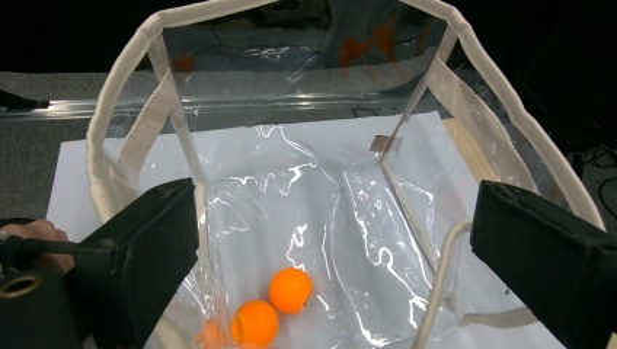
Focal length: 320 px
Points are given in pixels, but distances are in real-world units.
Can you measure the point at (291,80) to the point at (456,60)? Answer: 14.7 centimetres.
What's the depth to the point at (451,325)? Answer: 31.0 centimetres.
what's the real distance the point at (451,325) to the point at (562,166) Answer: 21.0 centimetres.
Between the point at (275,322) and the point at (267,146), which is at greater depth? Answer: The point at (267,146).
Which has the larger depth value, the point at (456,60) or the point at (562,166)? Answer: The point at (456,60).
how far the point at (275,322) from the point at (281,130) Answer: 22.6 centimetres.
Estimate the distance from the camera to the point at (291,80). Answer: 31.1 centimetres.
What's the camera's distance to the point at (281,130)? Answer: 40.4 centimetres.
